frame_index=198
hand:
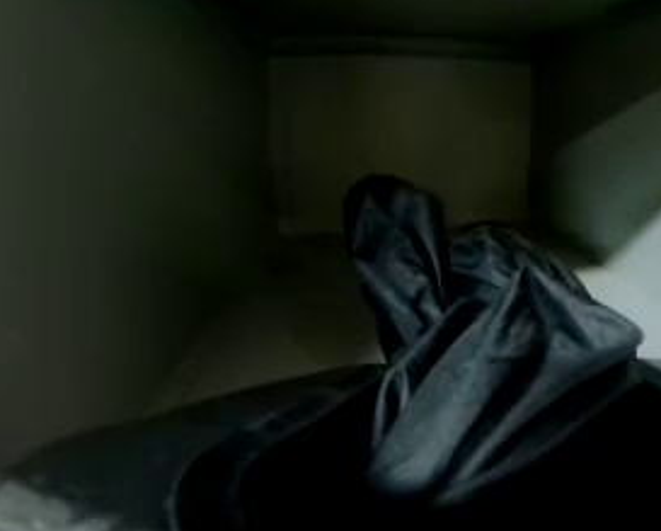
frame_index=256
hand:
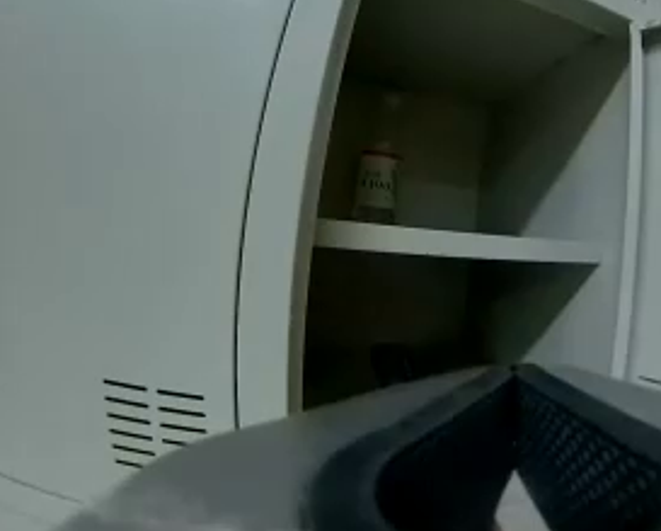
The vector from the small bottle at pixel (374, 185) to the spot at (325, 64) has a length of 13.1 inches.
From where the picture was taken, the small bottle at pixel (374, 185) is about 20.9 inches away.
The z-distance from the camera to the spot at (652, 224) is 8.2 inches.
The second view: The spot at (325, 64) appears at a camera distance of 8.1 inches.
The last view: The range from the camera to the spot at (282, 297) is 8.8 inches.
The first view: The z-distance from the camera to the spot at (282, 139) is 14.9 inches.
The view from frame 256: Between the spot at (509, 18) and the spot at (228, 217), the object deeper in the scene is the spot at (509, 18).
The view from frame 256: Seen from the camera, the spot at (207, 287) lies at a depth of 8.8 inches.
